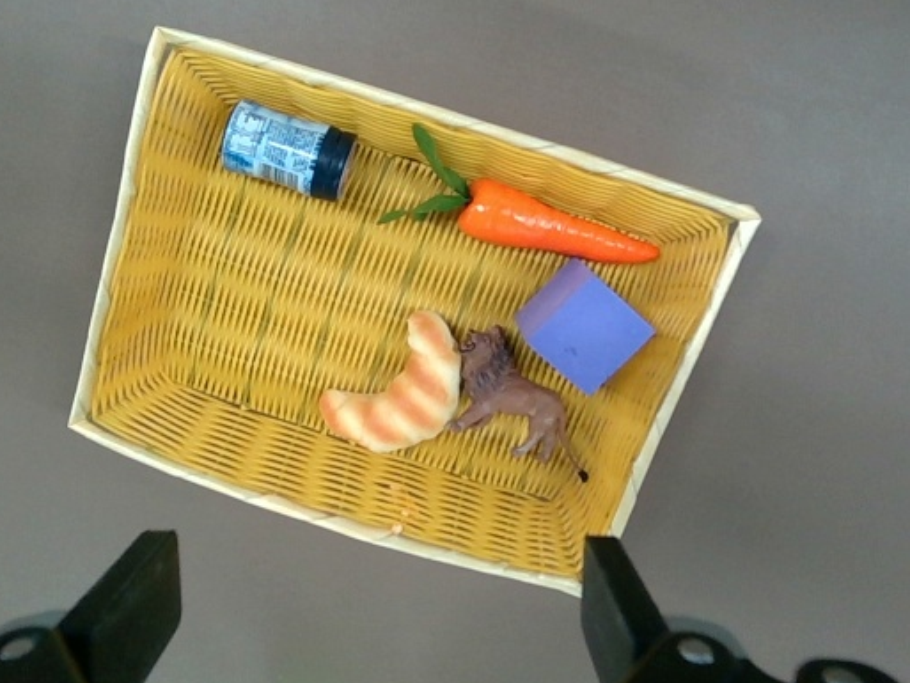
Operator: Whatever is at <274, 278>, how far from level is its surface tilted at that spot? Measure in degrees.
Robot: 2 deg.
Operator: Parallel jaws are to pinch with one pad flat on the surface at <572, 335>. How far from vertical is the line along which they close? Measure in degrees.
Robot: 2 deg.
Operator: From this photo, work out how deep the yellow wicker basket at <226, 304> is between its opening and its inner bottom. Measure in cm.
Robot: 6.4cm.
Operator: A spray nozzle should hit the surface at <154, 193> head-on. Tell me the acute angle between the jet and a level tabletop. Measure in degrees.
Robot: 19 deg.
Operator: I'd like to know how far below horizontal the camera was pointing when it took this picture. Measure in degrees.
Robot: 74 deg.
